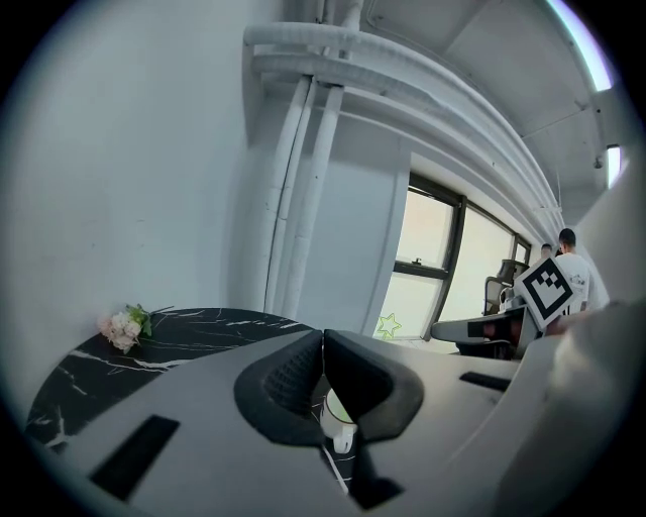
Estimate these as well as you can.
how far away is the spot at [390, 196] from the spot at [378, 197]
Give it in mm. Answer in a sentence. The Euclidean distance from the spot at [378, 197] to the spot at [390, 196] measures 98mm.
How far apart, point to point, are the spot at [377, 145] and the spot at [194, 355]? Give it in mm. Answer in a sentence. The actual distance between the spot at [377, 145] and the spot at [194, 355] is close to 1451mm.
Tell me the distance from the camera to the spot at [390, 196]. Give it in mm. Answer in a sentence. The distance between the camera and the spot at [390, 196] comes out to 1011mm.
Compute the depth of the spot at [271, 225] in camera coordinates. Give it in mm. Answer in a sentence. The distance between the camera and the spot at [271, 225] comes out to 754mm.
How far do you reckon the spot at [271, 225] is from the spot at [345, 316]? Give it in mm. Answer in a sentence. Between the spot at [271, 225] and the spot at [345, 316], the distance is 859mm.
I'd like to know which is nearer the camera: the spot at [194, 355] or the spot at [345, 316]. Answer in a sentence. Comparing the spot at [194, 355] and the spot at [345, 316], the smaller distance from the camera belongs to the spot at [194, 355].
